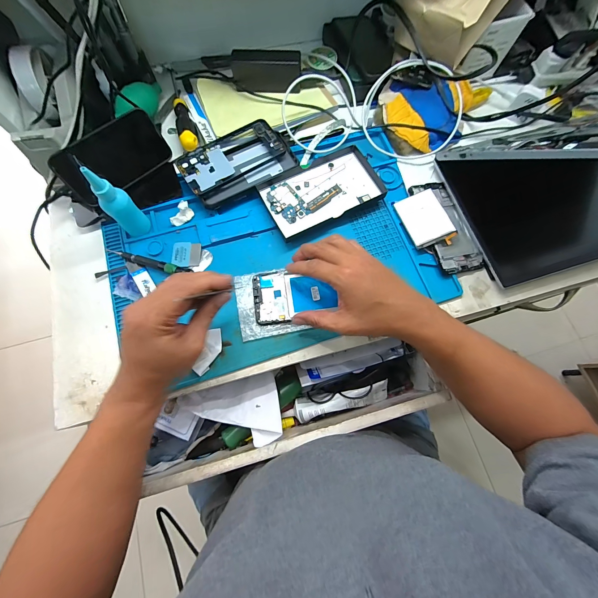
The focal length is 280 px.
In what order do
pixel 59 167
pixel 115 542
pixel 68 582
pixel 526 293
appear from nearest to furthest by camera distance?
pixel 68 582
pixel 115 542
pixel 59 167
pixel 526 293

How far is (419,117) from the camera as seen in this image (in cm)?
47.3

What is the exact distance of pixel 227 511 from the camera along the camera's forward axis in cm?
32.3

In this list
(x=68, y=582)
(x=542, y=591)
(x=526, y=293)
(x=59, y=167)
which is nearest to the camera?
(x=542, y=591)

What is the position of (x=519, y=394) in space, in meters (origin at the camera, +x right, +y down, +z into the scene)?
(0.232, 0.101, 0.293)

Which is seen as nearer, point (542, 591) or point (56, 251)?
point (542, 591)

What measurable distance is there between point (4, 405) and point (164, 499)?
1174 millimetres

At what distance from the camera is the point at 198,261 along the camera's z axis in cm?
40.7

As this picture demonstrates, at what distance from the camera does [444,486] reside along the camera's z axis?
0.26 meters

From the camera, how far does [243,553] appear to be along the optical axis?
24.7cm

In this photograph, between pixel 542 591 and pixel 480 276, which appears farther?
pixel 480 276

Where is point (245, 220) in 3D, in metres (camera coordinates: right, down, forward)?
(-0.081, -0.121, 0.425)

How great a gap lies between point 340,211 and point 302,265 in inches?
5.58

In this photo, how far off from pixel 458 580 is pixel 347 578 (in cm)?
7.5

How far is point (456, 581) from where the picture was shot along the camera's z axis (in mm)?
185

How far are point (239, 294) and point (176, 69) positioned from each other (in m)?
0.47

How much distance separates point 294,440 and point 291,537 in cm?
11.6

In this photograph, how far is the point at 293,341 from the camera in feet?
1.26

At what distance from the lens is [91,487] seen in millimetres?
262

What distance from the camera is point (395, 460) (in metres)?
0.30

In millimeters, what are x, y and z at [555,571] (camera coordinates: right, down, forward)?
(169, 179, 183)

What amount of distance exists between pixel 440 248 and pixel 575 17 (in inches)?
24.72

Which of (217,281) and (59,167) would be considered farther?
(59,167)
